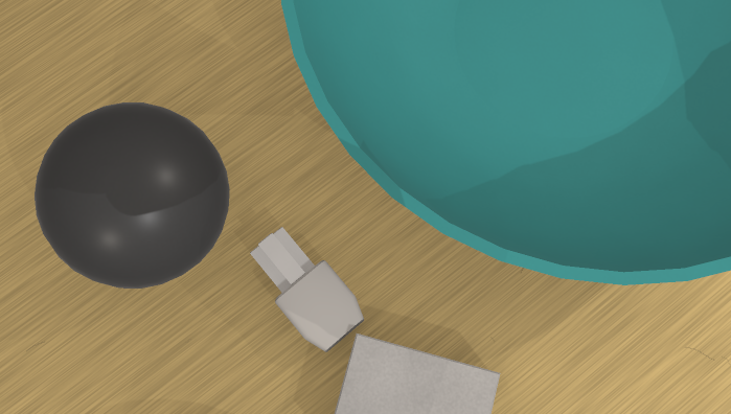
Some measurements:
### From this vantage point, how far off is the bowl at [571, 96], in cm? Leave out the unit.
22.6

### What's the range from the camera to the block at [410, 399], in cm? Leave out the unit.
19.7

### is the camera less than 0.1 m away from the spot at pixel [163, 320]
No

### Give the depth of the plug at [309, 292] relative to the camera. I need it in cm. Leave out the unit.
20.5

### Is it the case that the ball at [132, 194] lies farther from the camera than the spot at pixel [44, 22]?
No

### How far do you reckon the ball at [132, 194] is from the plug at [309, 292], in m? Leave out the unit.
0.055

